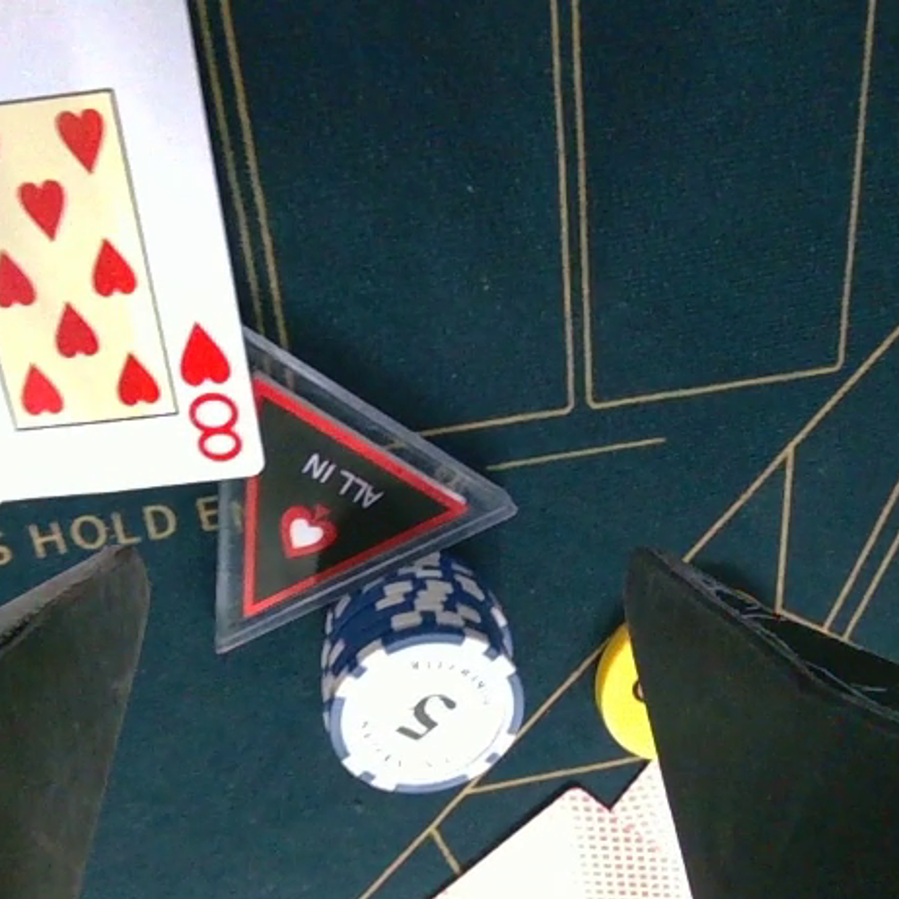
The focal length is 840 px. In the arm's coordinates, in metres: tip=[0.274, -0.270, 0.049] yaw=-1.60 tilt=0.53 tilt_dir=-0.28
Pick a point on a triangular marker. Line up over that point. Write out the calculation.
Triangular marker: pixel (362, 501)
Where the gripper would land: (358, 507)
Error right in the picture ≈ 0.001 m
Error up in the picture ≈ 0.001 m
Picture right, in the arm's axes = (cos(yaw), sin(yaw)) = (cos(-1.60), sin(-1.60)) = (-0.029, -1.000)
Picture up, in the arm's axes = (-sin(yaw), cos(yaw)) = (1.000, -0.029)
Move = error right * picture right + error up * picture up = 0.001 * (-0.029, -1.000) + 0.001 * (1.000, -0.029) = (0.001, -0.001) m
Goal = tip + move = (0.274, -0.270) + (0.001, -0.001) = (0.275, -0.271) m
Distance to move = sqrt(0.001^2 + (-0.001)^2) = 0.001 m
Lined up before the move (within 0.02 m)? 0.001 < 0.02, so yes
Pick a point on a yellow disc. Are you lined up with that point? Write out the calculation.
Yellow disc: pixel (621, 701)
Where the gripper would land: (358, 507)
Error right in the picture ≈ 0.066 m
Error up in the picture ≈ -0.059 m
Picture right, in the arm's axes = (cos(yaw), sin(yaw)) = (cos(-1.60), sin(-1.60)) = (-0.029, -1.000)
Picture up, in the arm's axes = (-sin(yaw), cos(yaw)) = (1.000, -0.029)
Move = error right * picture right + error up * picture up = 0.066 * (-0.029, -1.000) + (-0.059) * (1.000, -0.029) = (-0.061, -0.064) m
Goal = tip + move = (0.274, -0.270) + (-0.061, -0.064) = (0.213, -0.334) m
Distance to move = sqrt((-0.061)^2 + (-0.064)^2) = 0.088 m
Lined up (within 0.02 m)? 0.088 >= 0.02, so no
